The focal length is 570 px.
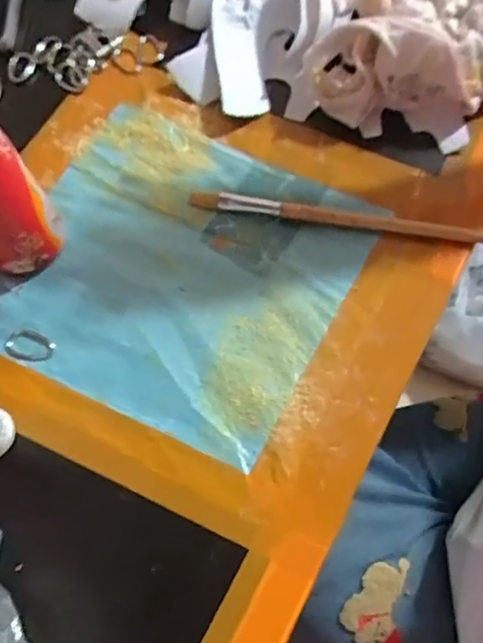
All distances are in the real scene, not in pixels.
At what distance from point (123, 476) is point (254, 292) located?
0.511 ft

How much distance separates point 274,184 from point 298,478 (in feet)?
0.729

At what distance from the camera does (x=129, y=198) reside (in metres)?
0.460

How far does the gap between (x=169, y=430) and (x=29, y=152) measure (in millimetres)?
260

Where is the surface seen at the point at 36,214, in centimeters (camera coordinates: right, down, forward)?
(-13.5, -6.7, 41.6)

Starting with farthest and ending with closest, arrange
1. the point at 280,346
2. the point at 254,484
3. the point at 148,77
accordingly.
the point at 148,77 > the point at 280,346 > the point at 254,484

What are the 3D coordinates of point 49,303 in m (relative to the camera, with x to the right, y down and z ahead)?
(-0.135, -0.009, 0.429)

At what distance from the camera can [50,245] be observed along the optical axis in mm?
434

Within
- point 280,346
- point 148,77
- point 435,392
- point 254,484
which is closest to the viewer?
point 254,484

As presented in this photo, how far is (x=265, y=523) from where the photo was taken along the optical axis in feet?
1.131

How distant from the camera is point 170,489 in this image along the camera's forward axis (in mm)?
363

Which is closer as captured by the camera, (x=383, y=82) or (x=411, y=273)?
(x=411, y=273)

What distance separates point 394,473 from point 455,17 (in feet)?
1.168

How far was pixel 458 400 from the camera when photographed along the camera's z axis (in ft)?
1.737

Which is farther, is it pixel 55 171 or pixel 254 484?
pixel 55 171

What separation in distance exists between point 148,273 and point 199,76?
0.168 m

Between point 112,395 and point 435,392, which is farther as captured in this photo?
point 435,392

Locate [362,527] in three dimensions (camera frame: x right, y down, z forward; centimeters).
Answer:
(9.8, 16.8, 43.3)

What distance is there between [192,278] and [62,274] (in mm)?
94

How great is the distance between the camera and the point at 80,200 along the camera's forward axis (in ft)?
1.531

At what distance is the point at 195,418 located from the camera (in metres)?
0.379

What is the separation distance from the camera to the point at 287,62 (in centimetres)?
48.3

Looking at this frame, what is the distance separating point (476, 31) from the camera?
1.405 ft
